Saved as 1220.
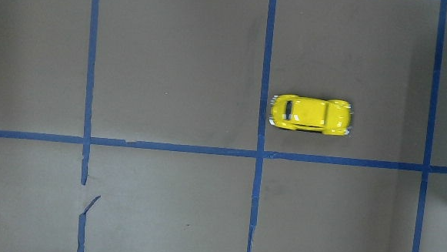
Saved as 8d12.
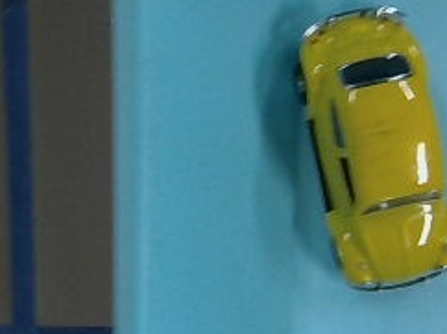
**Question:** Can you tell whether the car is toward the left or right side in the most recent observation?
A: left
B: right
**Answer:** B

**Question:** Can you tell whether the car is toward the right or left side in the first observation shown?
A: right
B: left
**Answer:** A

